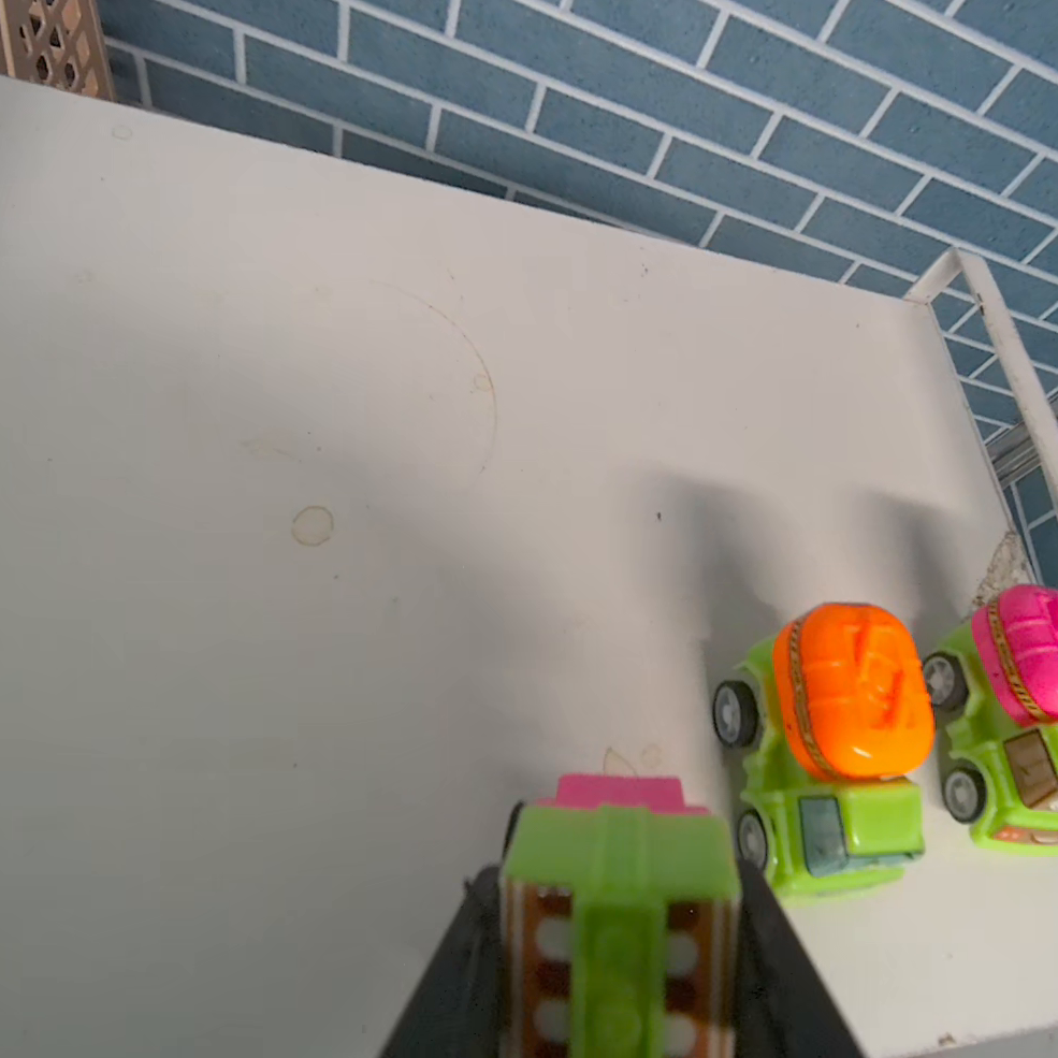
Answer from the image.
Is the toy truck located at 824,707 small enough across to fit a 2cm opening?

No

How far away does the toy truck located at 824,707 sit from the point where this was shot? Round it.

Approximately 13cm

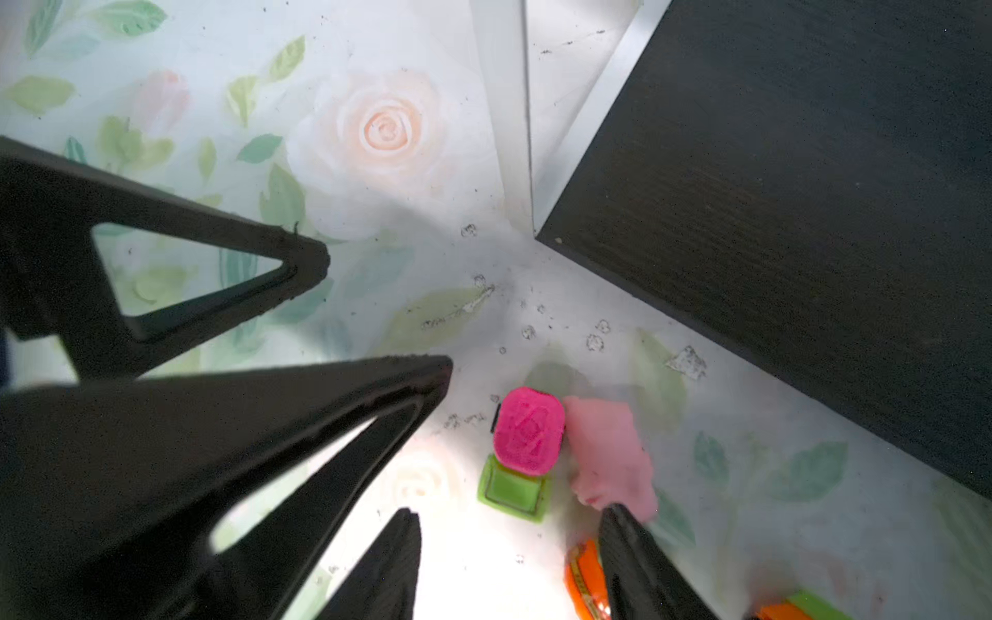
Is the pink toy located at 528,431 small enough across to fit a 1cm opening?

No

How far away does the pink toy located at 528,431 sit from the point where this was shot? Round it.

Approximately 13cm

